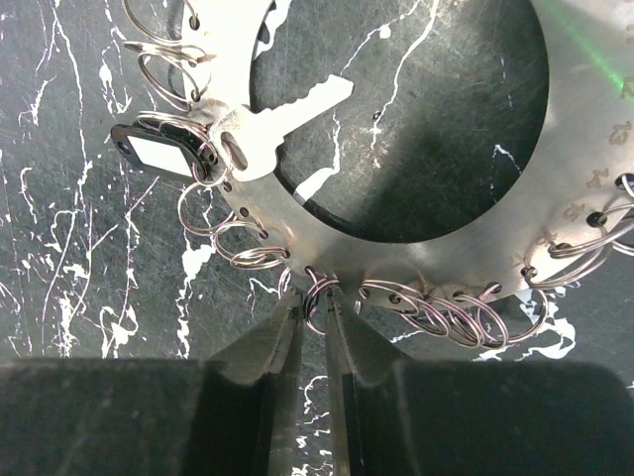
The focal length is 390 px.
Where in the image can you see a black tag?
(158, 148)

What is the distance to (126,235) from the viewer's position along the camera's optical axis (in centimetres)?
19.7

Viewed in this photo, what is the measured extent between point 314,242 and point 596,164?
89mm

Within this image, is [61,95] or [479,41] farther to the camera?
[61,95]

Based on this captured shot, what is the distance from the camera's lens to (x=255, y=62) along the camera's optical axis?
0.12 metres

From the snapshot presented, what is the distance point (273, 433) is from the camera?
0.06m

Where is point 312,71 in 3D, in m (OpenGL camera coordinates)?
(-0.002, 0.052, -0.118)

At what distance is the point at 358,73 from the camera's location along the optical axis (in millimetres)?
113

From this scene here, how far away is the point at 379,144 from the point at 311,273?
56 mm

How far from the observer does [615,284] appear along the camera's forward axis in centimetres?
11.3

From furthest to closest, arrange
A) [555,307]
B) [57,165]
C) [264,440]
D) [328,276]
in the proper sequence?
1. [57,165]
2. [328,276]
3. [555,307]
4. [264,440]

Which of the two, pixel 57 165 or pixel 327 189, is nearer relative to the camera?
pixel 327 189

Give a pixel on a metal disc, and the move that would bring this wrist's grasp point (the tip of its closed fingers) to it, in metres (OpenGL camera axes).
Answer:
(436, 260), offset (0.041, 0.014, 0.021)

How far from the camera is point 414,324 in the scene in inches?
5.74

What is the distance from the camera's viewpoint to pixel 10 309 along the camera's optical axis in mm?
307

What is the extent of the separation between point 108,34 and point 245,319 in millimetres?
131

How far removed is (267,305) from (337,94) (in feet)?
0.33

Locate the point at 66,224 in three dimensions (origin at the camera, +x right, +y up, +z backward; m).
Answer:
(-0.139, 0.010, -0.214)

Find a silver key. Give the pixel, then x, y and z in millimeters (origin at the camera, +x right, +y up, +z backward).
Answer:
(277,122), at (-13, 39, -127)

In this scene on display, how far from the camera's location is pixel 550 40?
0.09 m
